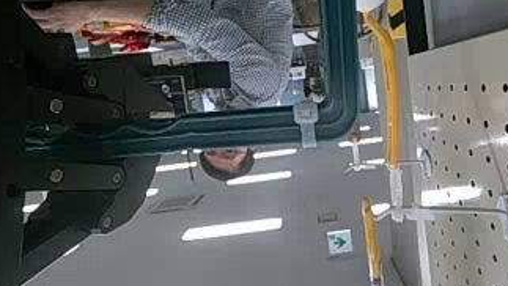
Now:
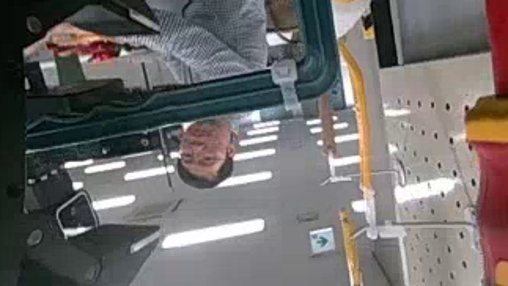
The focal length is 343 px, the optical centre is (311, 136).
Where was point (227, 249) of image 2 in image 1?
[245, 245]
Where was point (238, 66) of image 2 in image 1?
[264, 60]
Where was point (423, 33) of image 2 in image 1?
[456, 17]
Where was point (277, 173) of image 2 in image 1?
[297, 173]
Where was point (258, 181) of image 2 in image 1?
[278, 180]
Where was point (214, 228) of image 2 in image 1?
[233, 224]
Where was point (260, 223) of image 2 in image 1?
[278, 222]
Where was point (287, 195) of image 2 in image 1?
[306, 195]
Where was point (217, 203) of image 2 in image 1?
[238, 199]
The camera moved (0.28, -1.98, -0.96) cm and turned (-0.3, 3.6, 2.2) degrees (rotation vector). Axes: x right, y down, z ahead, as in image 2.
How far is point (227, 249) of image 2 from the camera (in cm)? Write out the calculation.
Match in image 1: (245, 245)
Lens distortion: small
Without the rotation = (245, 245) rotated by (0.3, -3.6, -2.2) degrees = (227, 247)
Disparity in y = 247 - 249 = -2 px, too small to triangulate
Depth by eye ≈ 346.5 cm
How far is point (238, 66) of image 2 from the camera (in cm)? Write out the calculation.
Match in image 1: (264, 60)
Lens distortion: small
Without the rotation = (264, 60) rotated by (0.3, -3.6, -2.2) degrees = (239, 60)
Disparity in y = 60 - 66 = -6 px, too small to triangulate
Depth by eye ≈ 105.3 cm
